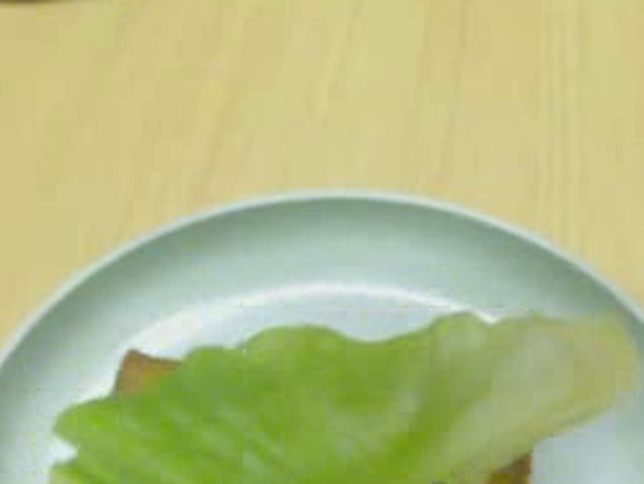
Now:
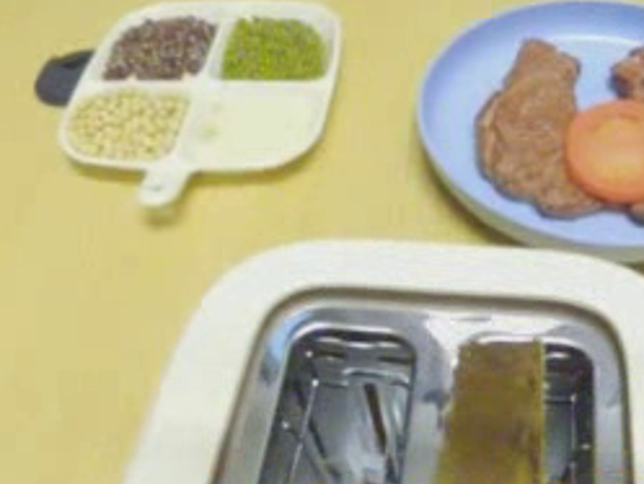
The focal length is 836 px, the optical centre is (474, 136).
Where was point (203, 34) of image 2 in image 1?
out of view
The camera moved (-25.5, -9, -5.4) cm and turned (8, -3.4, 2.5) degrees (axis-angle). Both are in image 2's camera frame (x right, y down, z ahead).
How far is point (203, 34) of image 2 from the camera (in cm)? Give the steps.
In image 1: out of view, so can't triangulate
Depth by eye ≈ 50.8 cm
